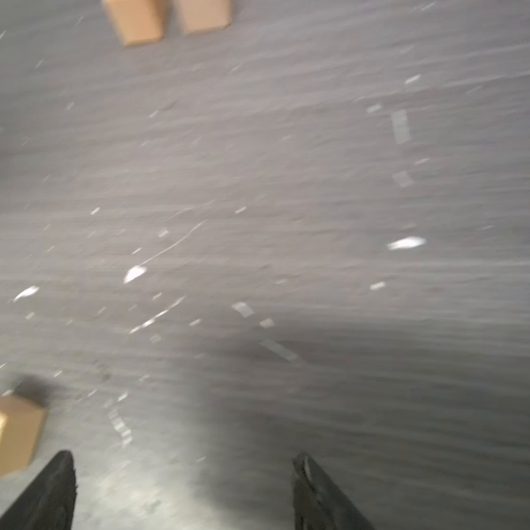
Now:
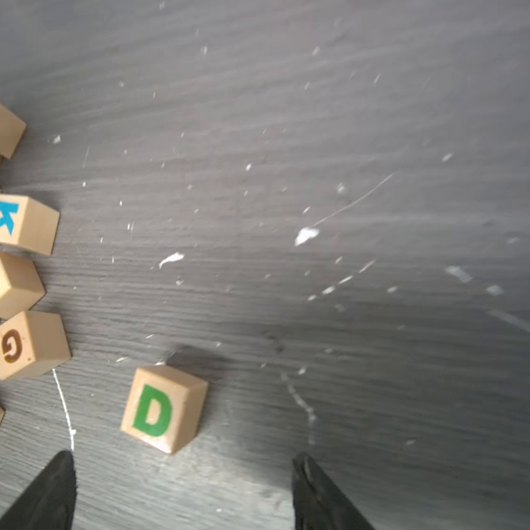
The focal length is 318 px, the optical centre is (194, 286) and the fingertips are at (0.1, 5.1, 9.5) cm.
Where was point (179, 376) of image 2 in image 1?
[10, 405]
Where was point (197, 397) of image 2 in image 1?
[30, 425]
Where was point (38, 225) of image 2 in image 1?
out of view
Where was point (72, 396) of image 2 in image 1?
out of view
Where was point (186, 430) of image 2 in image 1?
[10, 456]
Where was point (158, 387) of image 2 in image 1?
out of view
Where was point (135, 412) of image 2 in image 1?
out of view
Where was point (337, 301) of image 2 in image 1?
[153, 332]
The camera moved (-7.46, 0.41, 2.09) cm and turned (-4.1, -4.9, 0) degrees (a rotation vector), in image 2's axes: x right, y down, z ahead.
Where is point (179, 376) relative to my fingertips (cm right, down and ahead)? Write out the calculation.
In image 1: (10, 405)
Lens distortion: small
With the camera's turn undone = (10, 405) rotated by (4.1, 4.9, 0) degrees = (48, 375)
Shift in x = 48 - 179 = -131 px
Pixels from centre = 48 - 194 = -146 px
Depth = (focal length * move right - pixels from centre * move ahead) / shift = (318 * (-7.46) - (-146) * 2.09) / (-131) = (-2372.28 - (-305.14)) / (-131) = -2067.14 / (-131) = 15.8 cm
Right of the camera ~ -0.7 cm
Down from the camera ~ 4.2 cm
From the fingertips = (right, down, depth) - fingertips = (-0.7, 4.2, 15.8) - (0.1, 5.1, 9.5) = (-0.8, -0.9, 6.3) cm
Between the fingers? no
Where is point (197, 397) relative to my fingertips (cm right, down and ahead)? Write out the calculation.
In image 1: (30, 425)
Lens distortion: small
With the camera's turn undone = (30, 425) rotated by (4.1, 4.9, 0) degrees = (67, 394)
Shift in x = 67 - 197 = -130 px
Pixels from centre = 67 - 194 = -127 px
Depth = (focal length * move right - pixels from centre * move ahead) / shift = (318 * (-7.46) - (-127) * 2.09) / (-130) = (-2372.28 - (-265.43)) / (-130) = -2106.85 / (-130) = 16.2 cm
Right of the camera ~ 0.2 cm
Down from the camera ~ 5.3 cm
From the fingertips = (right, down, depth) - fingertips = (0.2, 5.3, 16.2) - (0.1, 5.1, 9.5) = (0.1, 0.2, 6.7) cm
Between the fingers? no
